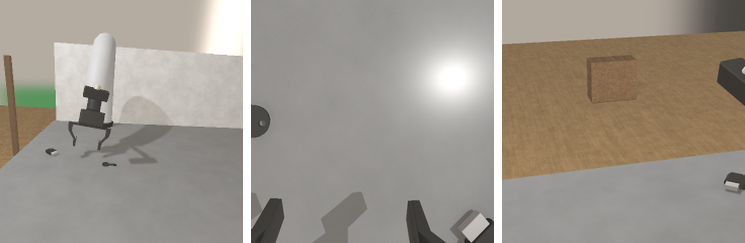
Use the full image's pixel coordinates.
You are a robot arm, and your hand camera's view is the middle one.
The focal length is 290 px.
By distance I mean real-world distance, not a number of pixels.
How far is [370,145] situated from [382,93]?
0.112 feet

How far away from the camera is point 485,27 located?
194mm

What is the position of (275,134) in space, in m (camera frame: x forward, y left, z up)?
(0.171, 0.057, -0.008)

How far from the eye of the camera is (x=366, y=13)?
17.7cm

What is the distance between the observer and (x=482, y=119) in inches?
7.79

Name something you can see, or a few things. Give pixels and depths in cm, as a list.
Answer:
- plug [481, 230]: 19.3 cm

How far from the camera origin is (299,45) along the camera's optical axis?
0.559ft

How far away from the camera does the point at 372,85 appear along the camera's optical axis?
181mm

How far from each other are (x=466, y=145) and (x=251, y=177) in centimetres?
13.9

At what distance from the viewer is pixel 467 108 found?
195 mm

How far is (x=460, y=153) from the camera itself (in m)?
0.196

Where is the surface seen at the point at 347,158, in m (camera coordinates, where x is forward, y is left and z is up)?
(0.180, 0.016, -0.023)

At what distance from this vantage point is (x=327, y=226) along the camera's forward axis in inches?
7.10

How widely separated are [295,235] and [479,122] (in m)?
0.140
